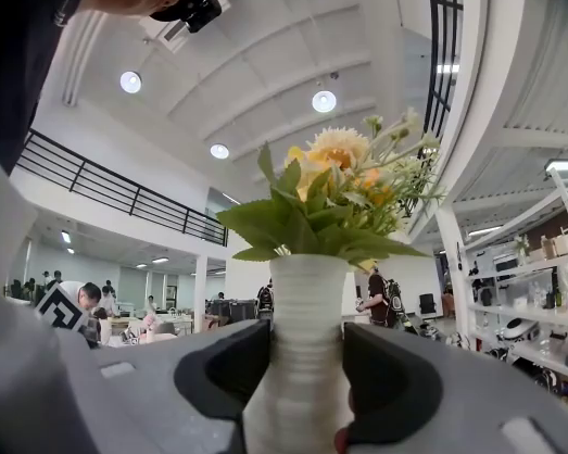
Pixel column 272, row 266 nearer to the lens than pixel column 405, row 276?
yes
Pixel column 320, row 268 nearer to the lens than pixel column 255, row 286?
yes
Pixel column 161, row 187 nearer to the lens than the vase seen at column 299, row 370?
no
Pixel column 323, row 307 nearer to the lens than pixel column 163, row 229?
yes
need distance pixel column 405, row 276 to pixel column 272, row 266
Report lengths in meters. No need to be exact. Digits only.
6.0
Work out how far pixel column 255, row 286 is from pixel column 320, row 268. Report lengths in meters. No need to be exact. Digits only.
4.4
